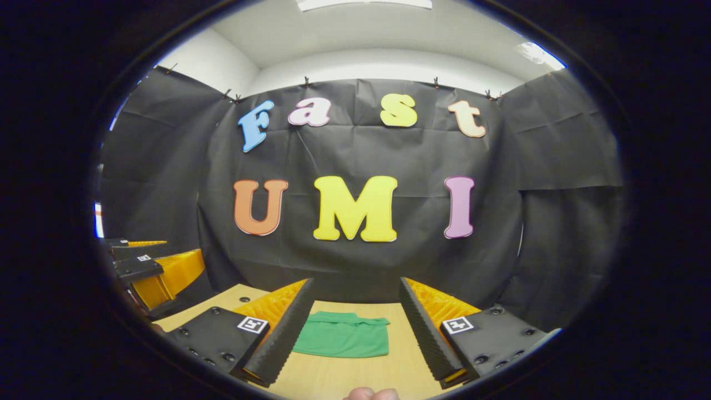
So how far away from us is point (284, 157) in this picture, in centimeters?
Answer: 77.0 cm
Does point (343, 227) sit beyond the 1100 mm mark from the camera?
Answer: no
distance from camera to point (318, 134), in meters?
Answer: 0.774 m
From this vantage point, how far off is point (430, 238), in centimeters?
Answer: 69.4 cm
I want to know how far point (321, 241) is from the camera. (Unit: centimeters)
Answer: 72.4 cm
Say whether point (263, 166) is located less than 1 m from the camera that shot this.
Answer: yes
